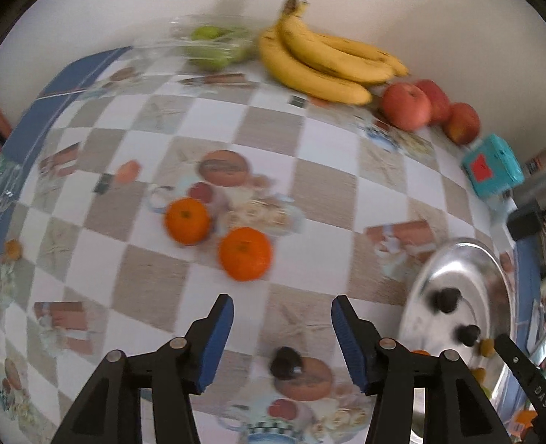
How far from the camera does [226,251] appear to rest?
0.519 ft

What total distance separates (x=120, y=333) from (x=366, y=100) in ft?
1.243

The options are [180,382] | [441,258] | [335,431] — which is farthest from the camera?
[441,258]

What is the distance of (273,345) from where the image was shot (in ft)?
0.534

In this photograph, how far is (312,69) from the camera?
0.246m

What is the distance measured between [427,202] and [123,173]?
1.138 feet

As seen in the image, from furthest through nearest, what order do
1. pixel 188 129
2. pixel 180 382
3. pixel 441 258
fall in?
pixel 188 129, pixel 441 258, pixel 180 382

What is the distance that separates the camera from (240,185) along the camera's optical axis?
0.209m

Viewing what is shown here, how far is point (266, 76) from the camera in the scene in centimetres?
27.9

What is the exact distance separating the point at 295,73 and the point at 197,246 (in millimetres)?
236

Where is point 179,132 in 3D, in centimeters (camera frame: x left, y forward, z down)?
(10.3, 22.4, -10.0)

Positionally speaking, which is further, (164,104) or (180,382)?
(164,104)

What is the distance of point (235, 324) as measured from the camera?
0.166 m

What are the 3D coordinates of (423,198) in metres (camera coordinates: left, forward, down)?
(-0.180, 0.232, -0.032)

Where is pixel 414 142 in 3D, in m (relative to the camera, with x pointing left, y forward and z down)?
(-0.200, 0.267, -0.118)

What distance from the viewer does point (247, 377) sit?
15.0 centimetres

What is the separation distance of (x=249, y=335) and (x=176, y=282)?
73mm

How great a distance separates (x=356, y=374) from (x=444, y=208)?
0.262 metres

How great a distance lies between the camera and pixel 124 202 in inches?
7.50

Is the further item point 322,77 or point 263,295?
point 322,77

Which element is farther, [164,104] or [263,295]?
[164,104]

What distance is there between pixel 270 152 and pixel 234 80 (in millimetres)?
142

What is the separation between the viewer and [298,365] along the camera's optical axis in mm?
144
